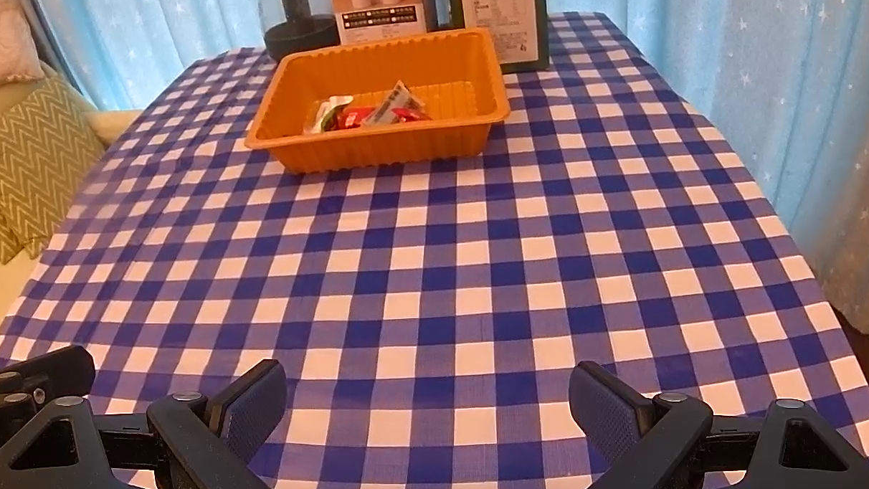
In this image, is the tray narrower than 20 centimetres?
a. No
b. Yes
a. No
What's the depth of the tray in this frame?
a. 78.0 centimetres
b. 55.6 centimetres
b. 55.6 centimetres
